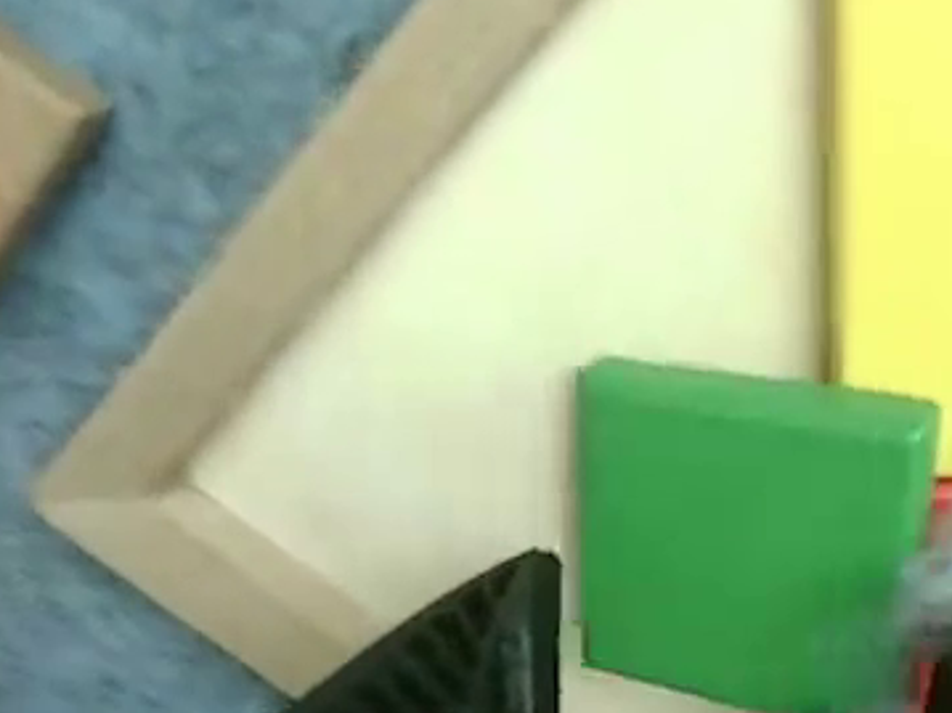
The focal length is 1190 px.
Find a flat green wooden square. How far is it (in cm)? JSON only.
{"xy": [754, 528], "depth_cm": 11.9}
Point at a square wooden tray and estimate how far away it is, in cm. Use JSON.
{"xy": [380, 168], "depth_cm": 11.4}
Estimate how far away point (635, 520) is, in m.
0.12
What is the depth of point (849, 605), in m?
0.12
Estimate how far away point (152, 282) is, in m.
0.13
